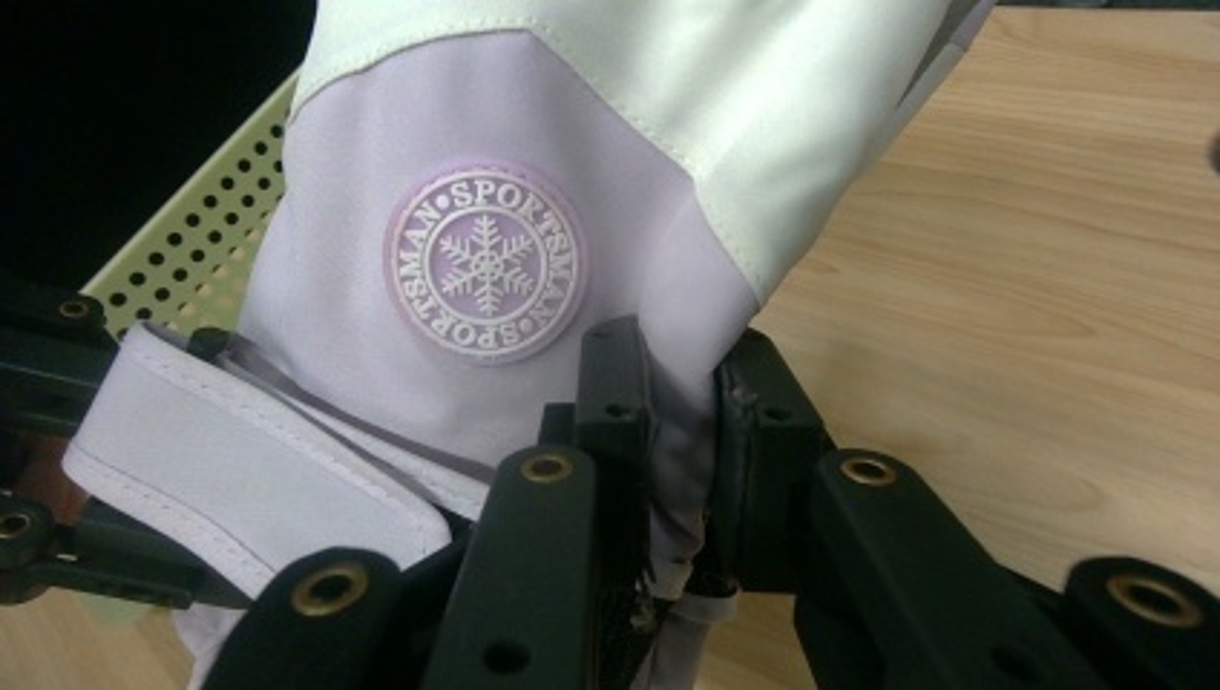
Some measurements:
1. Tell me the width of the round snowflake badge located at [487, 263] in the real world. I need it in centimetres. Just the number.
3
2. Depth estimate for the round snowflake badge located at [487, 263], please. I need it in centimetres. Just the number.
9
